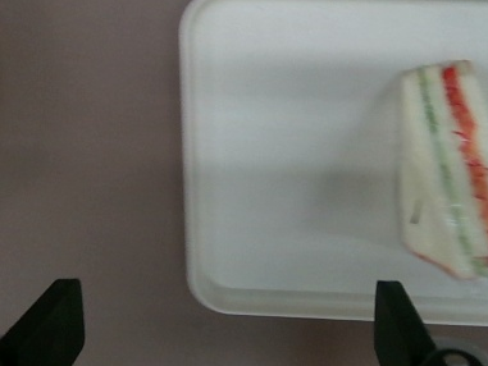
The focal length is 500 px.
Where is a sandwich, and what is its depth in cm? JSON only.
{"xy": [456, 172], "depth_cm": 31.4}
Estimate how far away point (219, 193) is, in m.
0.40
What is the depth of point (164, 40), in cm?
36.5
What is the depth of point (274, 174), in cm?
39.0
